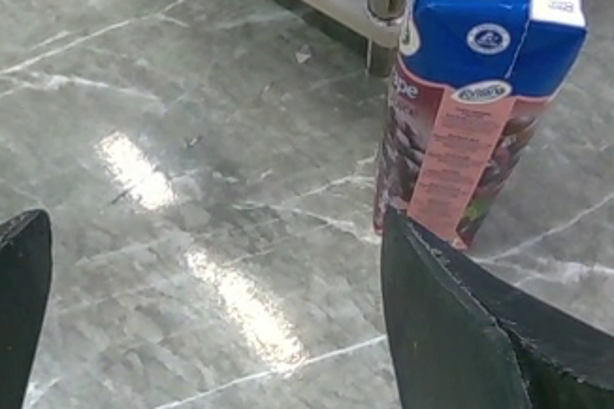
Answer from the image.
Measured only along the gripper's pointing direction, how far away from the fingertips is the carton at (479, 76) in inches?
The gripper's remaining advance to be level with the carton is 5.3 inches.
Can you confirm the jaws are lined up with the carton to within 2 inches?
No
